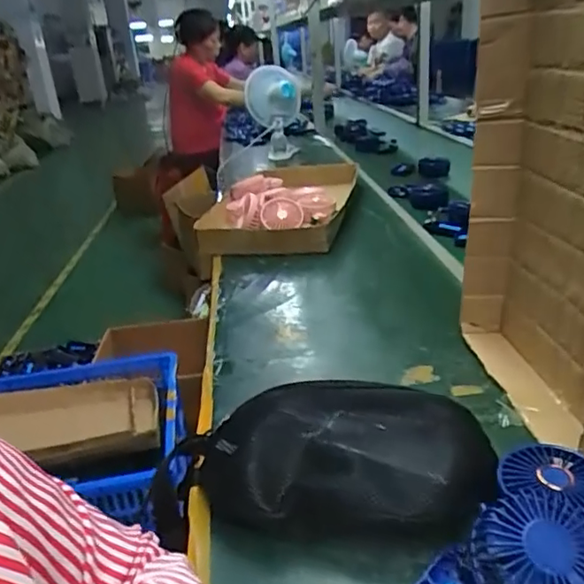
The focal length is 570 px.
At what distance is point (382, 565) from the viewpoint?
463 mm

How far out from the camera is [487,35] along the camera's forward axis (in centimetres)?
63.4

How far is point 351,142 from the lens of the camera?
188.6cm

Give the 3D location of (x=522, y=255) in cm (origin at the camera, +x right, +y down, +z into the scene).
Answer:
(26.9, -4.3, 66.1)

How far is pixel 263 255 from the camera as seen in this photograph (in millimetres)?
1070

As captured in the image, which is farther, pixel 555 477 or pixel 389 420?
pixel 389 420

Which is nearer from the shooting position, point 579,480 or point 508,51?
point 579,480

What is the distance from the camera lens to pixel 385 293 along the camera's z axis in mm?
899

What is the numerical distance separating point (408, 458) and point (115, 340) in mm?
1384

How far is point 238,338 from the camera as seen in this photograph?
782 mm

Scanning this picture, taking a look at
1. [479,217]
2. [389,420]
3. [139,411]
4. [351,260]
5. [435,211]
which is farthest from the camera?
[139,411]

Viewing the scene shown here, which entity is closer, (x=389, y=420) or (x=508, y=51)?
(x=389, y=420)

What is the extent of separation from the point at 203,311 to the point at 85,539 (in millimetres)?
1503

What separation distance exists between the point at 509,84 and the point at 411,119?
1.424 metres

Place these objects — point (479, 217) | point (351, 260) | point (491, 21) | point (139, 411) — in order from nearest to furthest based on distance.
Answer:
1. point (491, 21)
2. point (479, 217)
3. point (351, 260)
4. point (139, 411)

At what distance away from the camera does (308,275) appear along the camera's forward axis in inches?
38.78

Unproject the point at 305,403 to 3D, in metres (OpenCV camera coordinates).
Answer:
(0.013, 0.106, 0.540)

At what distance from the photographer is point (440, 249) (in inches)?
40.60

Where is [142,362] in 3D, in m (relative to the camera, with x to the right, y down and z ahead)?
(-0.364, 0.172, 1.381)

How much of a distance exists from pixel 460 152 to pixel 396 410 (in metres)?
1.406

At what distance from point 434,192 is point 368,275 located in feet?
1.267

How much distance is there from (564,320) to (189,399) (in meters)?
0.988

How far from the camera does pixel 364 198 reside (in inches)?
49.03
